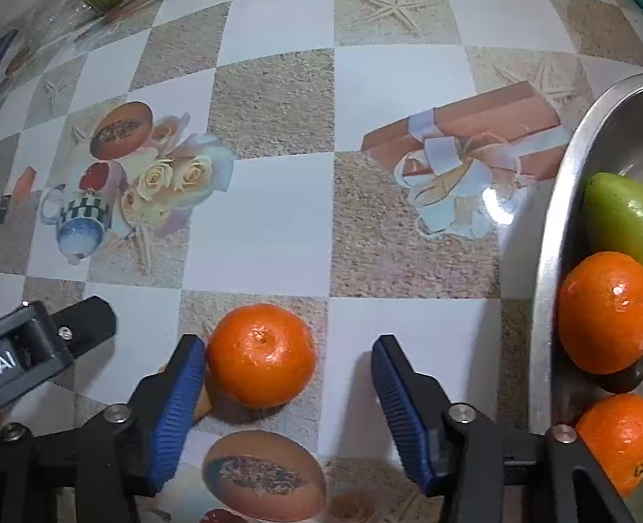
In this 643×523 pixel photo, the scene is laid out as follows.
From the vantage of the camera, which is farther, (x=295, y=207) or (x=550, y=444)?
(x=295, y=207)

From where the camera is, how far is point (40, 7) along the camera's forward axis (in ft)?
0.716

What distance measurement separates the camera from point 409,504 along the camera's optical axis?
117 mm

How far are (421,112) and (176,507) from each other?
21.1cm

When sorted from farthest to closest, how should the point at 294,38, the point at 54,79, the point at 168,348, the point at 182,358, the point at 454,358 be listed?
the point at 54,79
the point at 294,38
the point at 168,348
the point at 454,358
the point at 182,358

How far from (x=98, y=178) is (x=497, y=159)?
0.700ft

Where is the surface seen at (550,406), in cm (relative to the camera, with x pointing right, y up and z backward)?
(6.9, -4.3, -8.8)

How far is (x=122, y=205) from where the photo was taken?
176 mm

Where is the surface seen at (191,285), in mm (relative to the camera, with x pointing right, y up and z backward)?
(-58, -11, -157)

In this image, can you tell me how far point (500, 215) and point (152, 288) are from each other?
15.8 centimetres

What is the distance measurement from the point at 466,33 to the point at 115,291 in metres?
0.226

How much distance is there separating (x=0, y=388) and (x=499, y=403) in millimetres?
163

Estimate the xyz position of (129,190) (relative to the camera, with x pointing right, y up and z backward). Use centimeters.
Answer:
(-10.4, 3.8, -17.7)

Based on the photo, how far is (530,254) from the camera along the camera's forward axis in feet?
0.425

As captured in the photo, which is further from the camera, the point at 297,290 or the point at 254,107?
the point at 254,107

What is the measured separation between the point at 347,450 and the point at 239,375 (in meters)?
0.053

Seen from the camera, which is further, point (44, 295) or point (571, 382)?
point (44, 295)

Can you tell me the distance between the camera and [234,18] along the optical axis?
18.9 centimetres

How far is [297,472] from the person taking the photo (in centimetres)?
12.9

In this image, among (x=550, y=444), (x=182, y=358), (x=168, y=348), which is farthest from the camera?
(x=168, y=348)

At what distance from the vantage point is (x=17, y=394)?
0.070 m

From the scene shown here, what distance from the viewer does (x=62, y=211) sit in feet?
0.620

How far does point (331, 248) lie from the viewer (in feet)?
0.483
